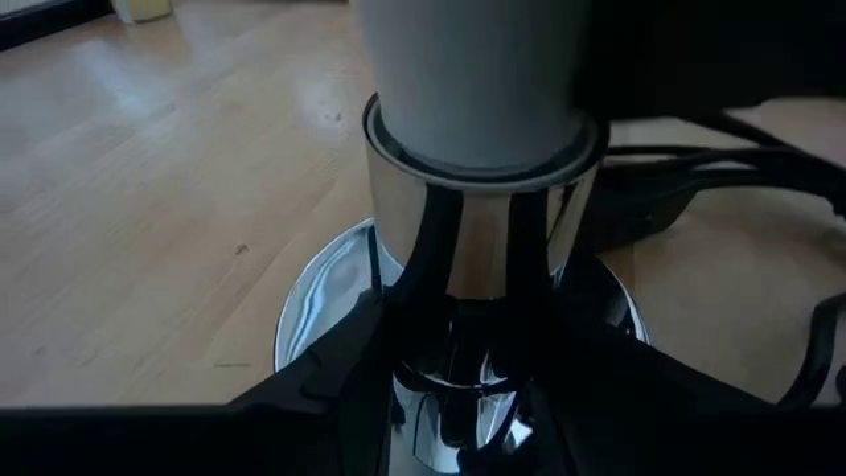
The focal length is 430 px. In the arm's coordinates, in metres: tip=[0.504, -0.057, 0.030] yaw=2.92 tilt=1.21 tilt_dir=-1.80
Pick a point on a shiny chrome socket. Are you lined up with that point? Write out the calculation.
Shiny chrome socket: at (461, 251)
Spot straight below the gripper: (458, 378)
Error right in the picture ~ -0.005 m
Error up in the picture ~ -0.015 m, ignoring height (the point only appears above the landing spot because of the viewpoint)
Picture right, in the arm's axes = (cos(yaw), sin(yaw)) = (cos(2.92), sin(2.92)) = (-0.976, 0.220)
Picture up, in the arm's axes = (-sin(yaw), cos(yaw)) = (-0.220, -0.976)
Move = error right * picture right + error up * picture up = -0.005 * (-0.976, 0.220) + (-0.015) * (-0.220, -0.976) = (0.008, 0.014) m
Goal = tip + move = (0.504, -0.057) + (0.008, 0.014) = (0.512, -0.043) m
Length of the move = sqrt(0.008**2 + 0.014**2) = 0.016 m
Lined up (within 0.02 m)? 0.016 < 0.02, so yes
